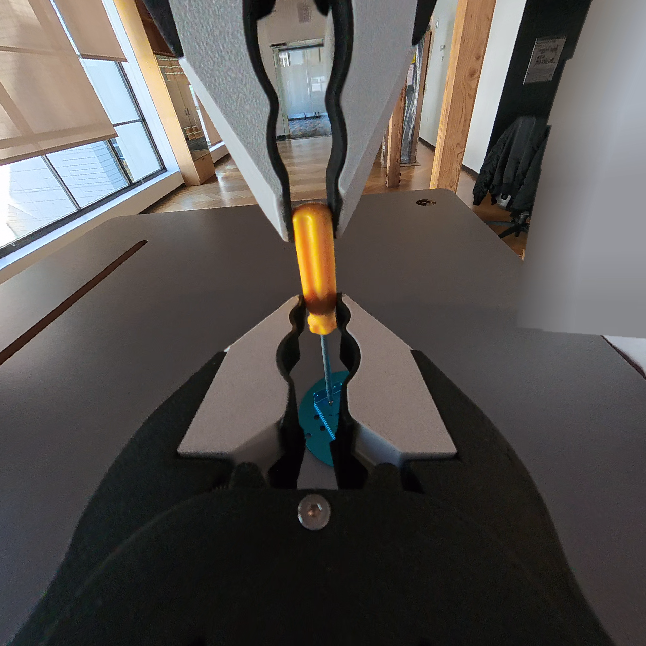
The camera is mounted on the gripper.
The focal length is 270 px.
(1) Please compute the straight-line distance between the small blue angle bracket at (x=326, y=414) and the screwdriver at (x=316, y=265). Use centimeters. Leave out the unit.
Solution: 12.1
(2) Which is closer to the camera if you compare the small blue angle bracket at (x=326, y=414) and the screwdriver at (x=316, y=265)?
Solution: screwdriver
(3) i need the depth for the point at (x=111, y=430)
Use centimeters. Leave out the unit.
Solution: 21.4
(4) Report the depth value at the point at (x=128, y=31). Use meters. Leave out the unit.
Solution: 4.182
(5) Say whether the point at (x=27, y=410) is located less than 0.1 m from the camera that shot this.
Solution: No
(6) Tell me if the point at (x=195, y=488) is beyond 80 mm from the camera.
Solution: No
